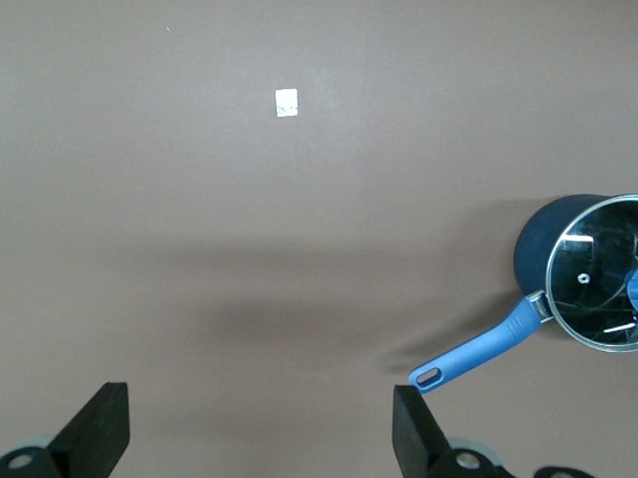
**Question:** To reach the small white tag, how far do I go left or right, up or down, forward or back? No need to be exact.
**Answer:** Approximately 3 mm right, 178 mm up and 380 mm forward.

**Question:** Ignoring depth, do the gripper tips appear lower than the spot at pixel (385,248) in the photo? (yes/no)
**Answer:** Yes.

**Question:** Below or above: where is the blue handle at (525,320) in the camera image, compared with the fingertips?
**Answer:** In the camera image, the blue handle at (525,320) is above the fingertips.

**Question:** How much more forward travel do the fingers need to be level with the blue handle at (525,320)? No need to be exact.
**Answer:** It's 309 mm.

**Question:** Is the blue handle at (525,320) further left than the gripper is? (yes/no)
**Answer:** no

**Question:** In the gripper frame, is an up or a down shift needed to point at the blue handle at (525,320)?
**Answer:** In the gripper frame, the vertical direction toward the blue handle at (525,320) is down.

